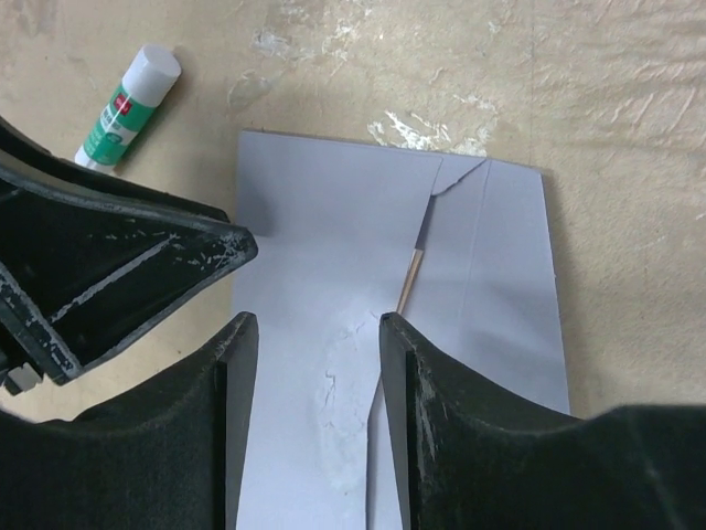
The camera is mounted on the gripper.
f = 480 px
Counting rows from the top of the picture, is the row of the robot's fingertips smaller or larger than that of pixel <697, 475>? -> The row number is smaller for the robot's fingertips.
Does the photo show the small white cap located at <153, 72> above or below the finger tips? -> In the photo, the small white cap located at <153, 72> is above the finger tips.
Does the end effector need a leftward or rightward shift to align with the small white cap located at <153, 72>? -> For the small white cap located at <153, 72>, it's left.
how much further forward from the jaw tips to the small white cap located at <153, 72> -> 0.134 m along the approach axis.
